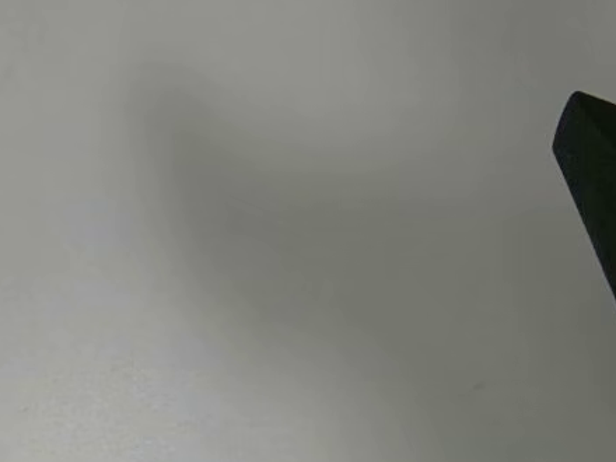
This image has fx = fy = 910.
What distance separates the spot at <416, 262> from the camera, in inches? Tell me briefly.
9.7 inches.
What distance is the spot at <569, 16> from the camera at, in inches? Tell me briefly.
9.9 inches.
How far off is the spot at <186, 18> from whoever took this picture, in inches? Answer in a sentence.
The spot at <186, 18> sits about 9.7 inches away.
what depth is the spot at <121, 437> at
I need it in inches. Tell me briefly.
About 9.4 inches from the camera.
